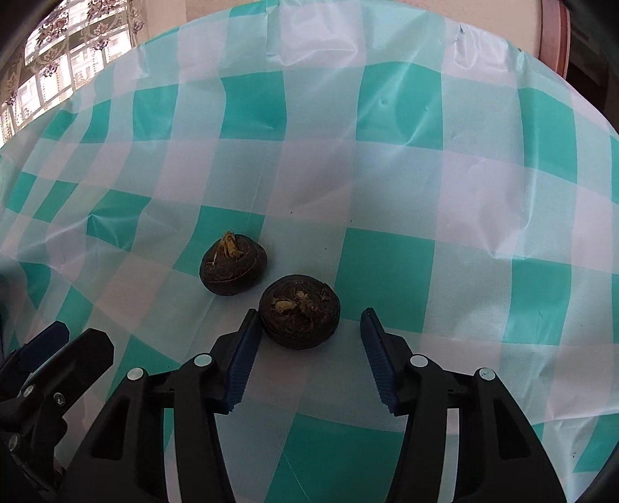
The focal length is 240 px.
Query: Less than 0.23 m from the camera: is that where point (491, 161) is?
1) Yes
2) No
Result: 1
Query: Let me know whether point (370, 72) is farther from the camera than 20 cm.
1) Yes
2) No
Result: 2
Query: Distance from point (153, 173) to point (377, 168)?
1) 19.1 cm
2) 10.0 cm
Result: 1
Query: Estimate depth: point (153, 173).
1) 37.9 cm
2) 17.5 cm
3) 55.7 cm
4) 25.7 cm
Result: 2
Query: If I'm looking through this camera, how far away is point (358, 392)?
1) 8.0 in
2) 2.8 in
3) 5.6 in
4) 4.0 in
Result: 4
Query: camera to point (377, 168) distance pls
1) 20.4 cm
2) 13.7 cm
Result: 2
